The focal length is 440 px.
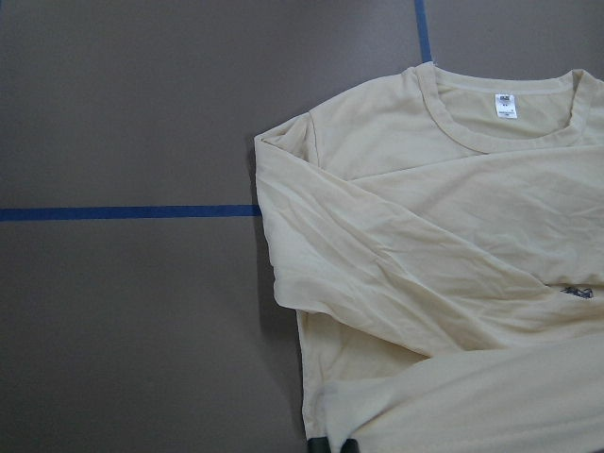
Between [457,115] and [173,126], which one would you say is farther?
[457,115]

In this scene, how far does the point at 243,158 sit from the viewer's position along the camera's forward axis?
38.5 centimetres

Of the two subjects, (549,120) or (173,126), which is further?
(549,120)

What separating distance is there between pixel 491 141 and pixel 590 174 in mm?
103

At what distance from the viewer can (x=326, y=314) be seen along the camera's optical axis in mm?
359

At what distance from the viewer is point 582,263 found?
0.399 meters

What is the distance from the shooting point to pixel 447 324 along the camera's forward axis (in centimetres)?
36.6

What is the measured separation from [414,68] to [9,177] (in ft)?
1.207

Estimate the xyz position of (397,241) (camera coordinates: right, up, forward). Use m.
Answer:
(0.082, -0.010, 0.377)

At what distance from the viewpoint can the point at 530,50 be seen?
45.1 cm

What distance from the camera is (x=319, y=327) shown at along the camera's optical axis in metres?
0.356

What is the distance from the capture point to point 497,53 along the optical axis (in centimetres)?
44.5

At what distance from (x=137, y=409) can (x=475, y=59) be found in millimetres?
440

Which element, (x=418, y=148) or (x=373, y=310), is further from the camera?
(x=418, y=148)

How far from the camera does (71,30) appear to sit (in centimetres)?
39.0

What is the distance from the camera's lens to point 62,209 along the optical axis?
1.166 ft

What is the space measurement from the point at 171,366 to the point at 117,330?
1.98 inches

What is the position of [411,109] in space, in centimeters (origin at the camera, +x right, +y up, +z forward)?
(10.3, 11.2, 41.3)

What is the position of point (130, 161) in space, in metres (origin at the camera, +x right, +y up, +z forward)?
(-0.145, 0.057, 0.371)

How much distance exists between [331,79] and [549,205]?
9.27 inches

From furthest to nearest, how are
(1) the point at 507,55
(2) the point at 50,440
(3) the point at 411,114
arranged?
(1) the point at 507,55
(3) the point at 411,114
(2) the point at 50,440

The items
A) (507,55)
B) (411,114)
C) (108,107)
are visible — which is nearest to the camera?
(108,107)

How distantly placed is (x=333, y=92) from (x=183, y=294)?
0.228 meters
